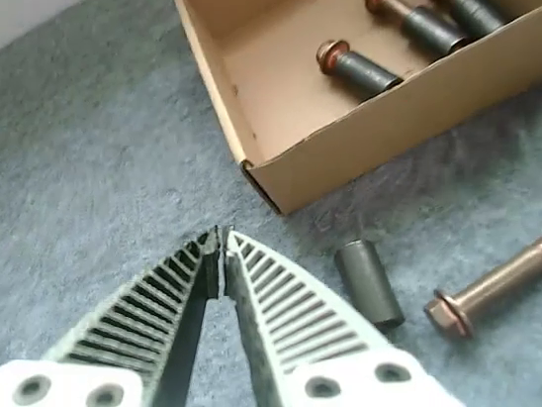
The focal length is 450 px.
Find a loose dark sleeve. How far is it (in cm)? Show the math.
Position in the image: (370, 284)
Opposite edges: (349, 294), (387, 278)
Apparent size = sqrt((387 - 349)**2 + (294 - 278)**2) = 41 px
Actual size ~ 1.7 cm
Depth = focal length * actual size / apparent size = 450 * 1.7 / 41 = 18.7 cm
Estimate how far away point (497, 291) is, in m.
0.164
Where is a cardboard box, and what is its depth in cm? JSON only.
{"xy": [364, 145], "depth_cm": 19.9}
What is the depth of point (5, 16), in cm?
43.6
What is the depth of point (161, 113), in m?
0.307
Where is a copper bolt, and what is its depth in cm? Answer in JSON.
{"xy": [496, 284], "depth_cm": 16.5}
